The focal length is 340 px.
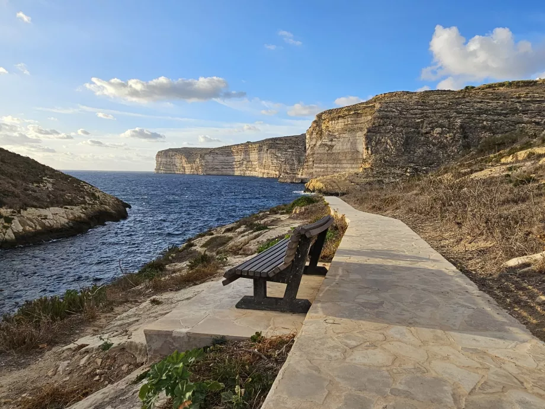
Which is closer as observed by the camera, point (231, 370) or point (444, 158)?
point (231, 370)

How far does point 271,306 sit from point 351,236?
443cm

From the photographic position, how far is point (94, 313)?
581 centimetres

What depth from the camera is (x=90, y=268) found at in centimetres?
1309

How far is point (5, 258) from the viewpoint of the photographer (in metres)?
14.6

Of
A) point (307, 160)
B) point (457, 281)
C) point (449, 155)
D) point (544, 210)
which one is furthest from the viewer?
point (307, 160)

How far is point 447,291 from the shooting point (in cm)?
443

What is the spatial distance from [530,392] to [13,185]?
2668 centimetres

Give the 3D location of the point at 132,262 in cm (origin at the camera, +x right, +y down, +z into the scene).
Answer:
(-564, 236, 1370)

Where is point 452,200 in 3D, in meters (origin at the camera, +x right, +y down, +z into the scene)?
(5.12, -0.11, 9.62)

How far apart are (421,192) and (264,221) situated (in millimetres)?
6726

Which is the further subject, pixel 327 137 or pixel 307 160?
pixel 307 160

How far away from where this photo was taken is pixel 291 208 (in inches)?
752

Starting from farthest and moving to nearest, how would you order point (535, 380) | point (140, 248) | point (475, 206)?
point (140, 248) > point (475, 206) > point (535, 380)

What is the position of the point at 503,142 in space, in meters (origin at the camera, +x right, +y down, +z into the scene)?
(21.38, -5.74, 31.44)

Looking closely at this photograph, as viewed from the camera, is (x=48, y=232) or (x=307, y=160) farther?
(x=307, y=160)

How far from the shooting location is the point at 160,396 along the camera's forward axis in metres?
2.67

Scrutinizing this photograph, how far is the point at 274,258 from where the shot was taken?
4.32m

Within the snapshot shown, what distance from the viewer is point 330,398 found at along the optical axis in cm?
219

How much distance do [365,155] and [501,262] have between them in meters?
40.4

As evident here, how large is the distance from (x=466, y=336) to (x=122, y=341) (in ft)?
12.9

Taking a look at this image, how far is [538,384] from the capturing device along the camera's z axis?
2.43 m

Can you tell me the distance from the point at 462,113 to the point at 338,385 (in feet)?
146
